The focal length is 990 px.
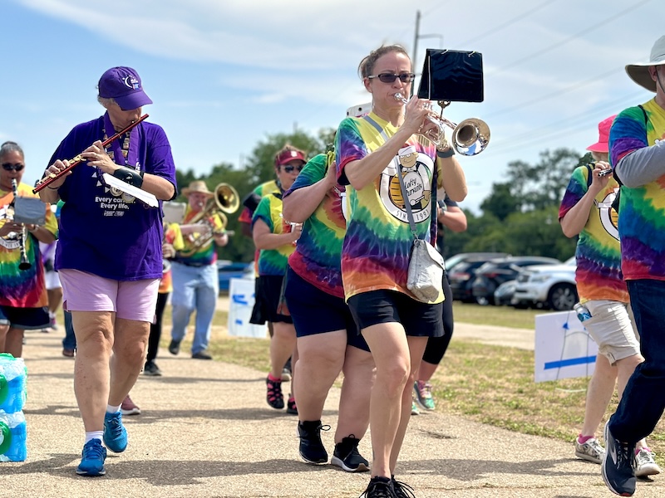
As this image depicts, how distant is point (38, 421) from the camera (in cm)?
697

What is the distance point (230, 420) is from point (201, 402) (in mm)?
1098

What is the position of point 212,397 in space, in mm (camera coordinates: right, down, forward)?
(-1060, 1317, 8719)

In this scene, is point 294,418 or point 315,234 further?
point 294,418

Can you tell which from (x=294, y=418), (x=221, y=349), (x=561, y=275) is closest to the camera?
(x=294, y=418)

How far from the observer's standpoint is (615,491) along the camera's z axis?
14.9 feet

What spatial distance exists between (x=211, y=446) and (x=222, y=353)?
7440 mm

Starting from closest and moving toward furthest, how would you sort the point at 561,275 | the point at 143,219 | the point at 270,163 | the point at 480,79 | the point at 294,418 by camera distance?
the point at 480,79, the point at 143,219, the point at 294,418, the point at 561,275, the point at 270,163

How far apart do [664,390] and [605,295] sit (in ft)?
4.46

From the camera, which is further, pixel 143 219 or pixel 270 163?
pixel 270 163

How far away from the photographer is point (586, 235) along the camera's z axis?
19.5 ft

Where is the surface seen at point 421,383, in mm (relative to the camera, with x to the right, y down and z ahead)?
(710, 1074, 7855)

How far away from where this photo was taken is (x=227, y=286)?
126 ft

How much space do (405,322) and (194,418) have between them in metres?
3.18

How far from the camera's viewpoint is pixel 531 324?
70.6ft

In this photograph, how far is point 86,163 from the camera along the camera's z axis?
531 cm

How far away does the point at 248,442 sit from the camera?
249 inches

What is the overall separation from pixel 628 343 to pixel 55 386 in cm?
554

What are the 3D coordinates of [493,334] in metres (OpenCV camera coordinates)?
(2.84, 1.52, 17.47)

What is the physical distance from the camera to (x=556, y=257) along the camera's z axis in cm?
7256

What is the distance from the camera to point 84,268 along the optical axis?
5.29 metres

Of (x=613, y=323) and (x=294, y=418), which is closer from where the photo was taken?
(x=613, y=323)

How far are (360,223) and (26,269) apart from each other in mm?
3490
